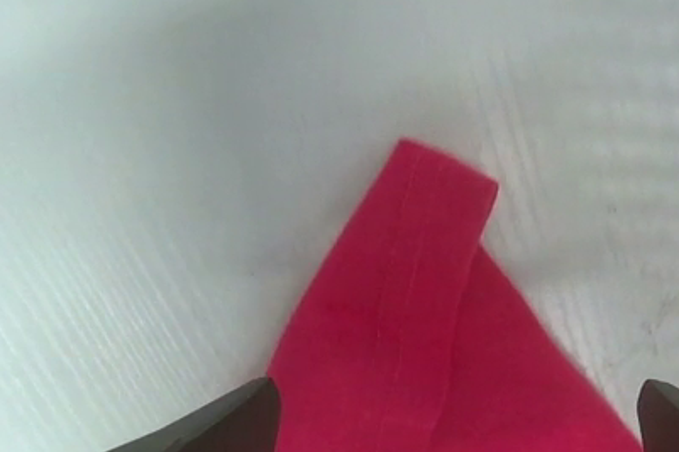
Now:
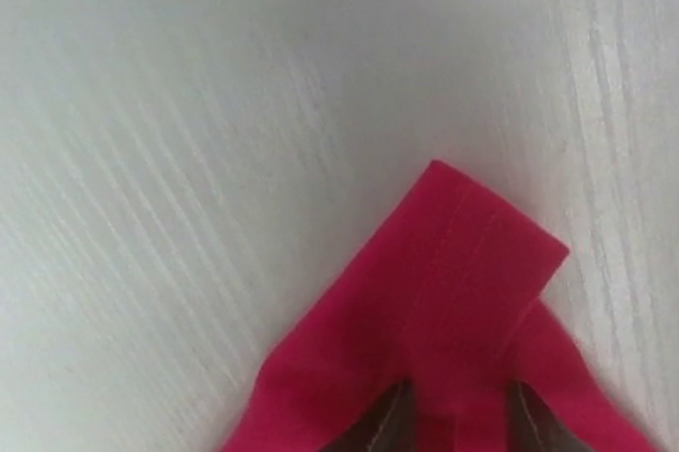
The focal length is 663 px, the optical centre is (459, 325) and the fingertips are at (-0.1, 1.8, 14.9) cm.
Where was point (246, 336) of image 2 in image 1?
[253, 321]
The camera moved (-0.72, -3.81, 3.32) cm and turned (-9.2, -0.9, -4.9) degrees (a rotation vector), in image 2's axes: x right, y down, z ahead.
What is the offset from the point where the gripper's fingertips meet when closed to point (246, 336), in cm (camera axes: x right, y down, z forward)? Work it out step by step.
Same point in image 1: (253, 321)
Lens distortion: small
With the camera's turn undone = (253, 321) rotated by (9.2, 0.9, 4.9) degrees = (267, 196)
Parallax in y = 196 − 336 = -140 px
Pixels from centre = 196 − 325 = -129 px
Depth = (focal length × move down − pixels from centre × move ahead) / parallax = (663 × (-3.81) − (-129) × 3.32) / (-140) = (-2526.03 − (-428.28)) / (-140) = -2097.75 / (-140) = 15.0 cm
Right of the camera = (x − centre x) × depth / focal length = (246 − 459) × 15.0 / 663 = -4.8 cm
Down from the camera = (y − centre y) × depth / focal length = (336 − 325) × 15.0 / 663 = 0.2 cm
Offset = (right, down, depth) − fingertips = (-4.8, 0.2, 15.0) − (-0.1, 1.8, 14.9) = (-4.7, -1.6, 0.1) cm
Is that point where the fingertips would close? maybe
